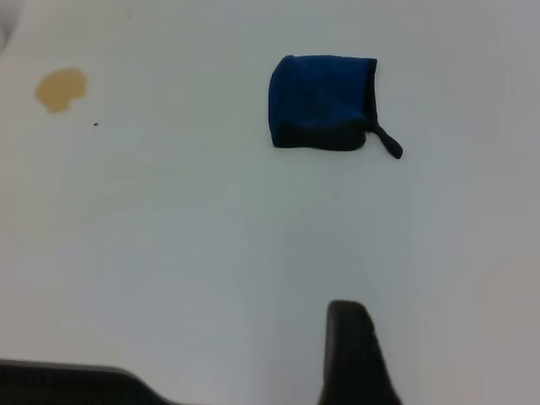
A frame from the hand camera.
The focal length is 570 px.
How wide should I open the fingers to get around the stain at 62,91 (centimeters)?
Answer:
6 cm
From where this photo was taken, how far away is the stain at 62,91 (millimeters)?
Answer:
623 mm
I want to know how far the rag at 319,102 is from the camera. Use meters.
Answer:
0.61 m
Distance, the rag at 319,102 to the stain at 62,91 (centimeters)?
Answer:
28 cm
